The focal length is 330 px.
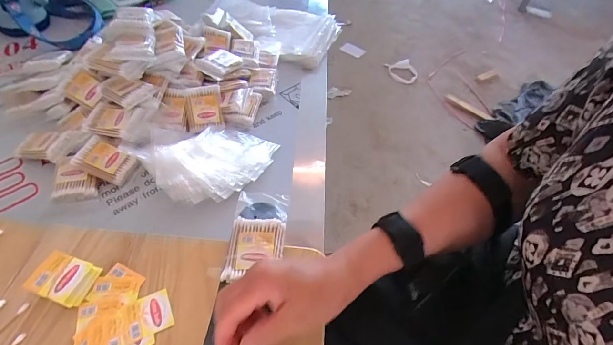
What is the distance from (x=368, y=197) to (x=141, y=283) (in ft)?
2.694

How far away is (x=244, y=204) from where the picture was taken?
1.349 feet

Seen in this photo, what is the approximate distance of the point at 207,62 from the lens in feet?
1.913

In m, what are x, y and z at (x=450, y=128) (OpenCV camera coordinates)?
(0.579, -0.178, 1.340)

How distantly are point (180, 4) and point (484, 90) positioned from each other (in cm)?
132.7

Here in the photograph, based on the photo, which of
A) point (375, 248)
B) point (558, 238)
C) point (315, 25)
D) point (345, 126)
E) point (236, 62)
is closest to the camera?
point (558, 238)

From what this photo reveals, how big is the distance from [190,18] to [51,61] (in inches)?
14.41

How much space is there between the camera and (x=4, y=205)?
44.9cm

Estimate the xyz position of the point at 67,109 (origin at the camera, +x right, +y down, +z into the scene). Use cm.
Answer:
(-38.2, -10.0, 53.3)

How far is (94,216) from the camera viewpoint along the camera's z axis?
0.455 m

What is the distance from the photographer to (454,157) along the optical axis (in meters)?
1.284

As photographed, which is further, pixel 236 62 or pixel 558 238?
pixel 236 62

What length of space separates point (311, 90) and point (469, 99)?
1.083m

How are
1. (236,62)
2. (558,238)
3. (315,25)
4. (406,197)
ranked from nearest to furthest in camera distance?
1. (558,238)
2. (236,62)
3. (315,25)
4. (406,197)

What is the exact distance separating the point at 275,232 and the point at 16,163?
1.375 feet

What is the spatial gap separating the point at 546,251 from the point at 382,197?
0.895 metres

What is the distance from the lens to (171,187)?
453 mm

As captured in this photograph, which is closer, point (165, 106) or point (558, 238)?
point (558, 238)

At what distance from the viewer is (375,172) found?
1161 millimetres

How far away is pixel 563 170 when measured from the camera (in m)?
0.206

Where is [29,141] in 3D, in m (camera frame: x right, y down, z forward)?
(-0.410, -0.045, 0.492)

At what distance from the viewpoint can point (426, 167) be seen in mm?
1238
